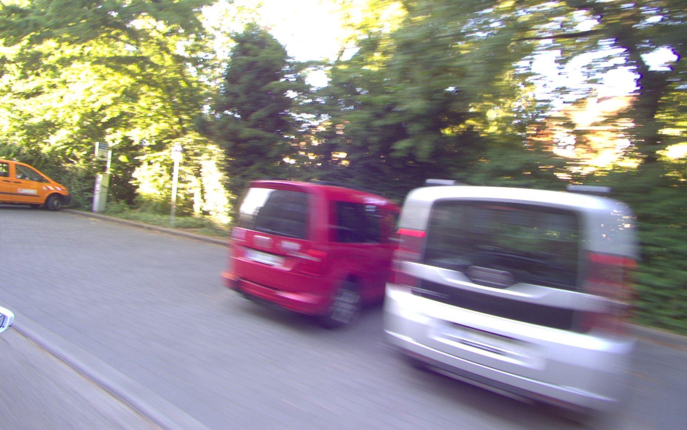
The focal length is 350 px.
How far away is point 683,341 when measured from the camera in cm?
552

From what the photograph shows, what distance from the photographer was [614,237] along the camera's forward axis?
2.52 meters

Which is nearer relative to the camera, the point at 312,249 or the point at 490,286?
the point at 490,286

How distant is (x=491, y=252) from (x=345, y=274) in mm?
1755

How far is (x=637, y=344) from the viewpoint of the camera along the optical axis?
209 inches

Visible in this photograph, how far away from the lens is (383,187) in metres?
9.32

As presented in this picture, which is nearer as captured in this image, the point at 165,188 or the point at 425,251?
the point at 425,251

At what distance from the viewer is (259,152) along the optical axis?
38.4 feet

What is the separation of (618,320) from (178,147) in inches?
552

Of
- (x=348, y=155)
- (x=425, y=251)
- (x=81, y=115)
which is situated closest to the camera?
(x=425, y=251)

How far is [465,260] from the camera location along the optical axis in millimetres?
3250

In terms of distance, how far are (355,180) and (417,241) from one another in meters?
7.08

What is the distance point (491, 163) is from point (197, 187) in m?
11.4

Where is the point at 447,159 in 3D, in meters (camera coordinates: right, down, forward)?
(2.47, -1.52, 8.51)

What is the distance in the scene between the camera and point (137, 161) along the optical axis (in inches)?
693

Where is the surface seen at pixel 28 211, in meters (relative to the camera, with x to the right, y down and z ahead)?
(-13.17, -0.51, 14.70)

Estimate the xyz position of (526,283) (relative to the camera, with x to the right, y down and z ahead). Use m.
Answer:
(1.38, 0.43, 2.68)

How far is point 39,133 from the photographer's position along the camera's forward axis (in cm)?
1664

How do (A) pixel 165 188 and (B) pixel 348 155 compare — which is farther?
(A) pixel 165 188

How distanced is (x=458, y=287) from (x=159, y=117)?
574 inches

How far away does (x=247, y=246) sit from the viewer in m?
4.63

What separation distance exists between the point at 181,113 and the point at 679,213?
521 inches

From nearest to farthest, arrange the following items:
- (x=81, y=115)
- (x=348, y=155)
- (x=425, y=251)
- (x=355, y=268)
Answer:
(x=425, y=251) < (x=355, y=268) < (x=348, y=155) < (x=81, y=115)
